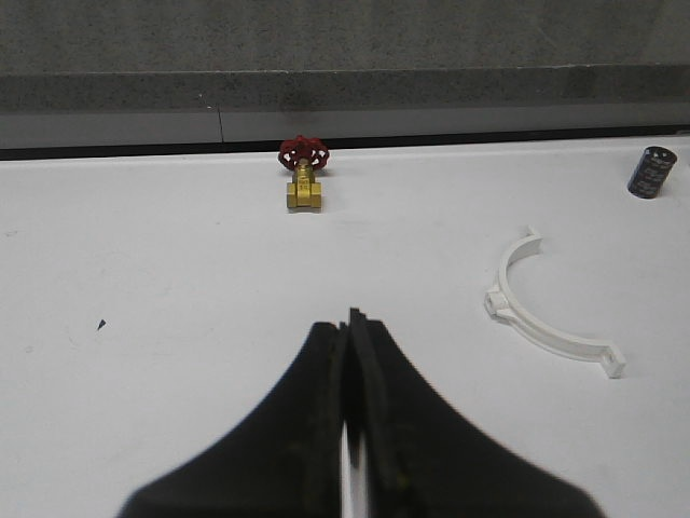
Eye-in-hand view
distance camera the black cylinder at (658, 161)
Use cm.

50.8 cm

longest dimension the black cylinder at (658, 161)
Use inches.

2.0 in

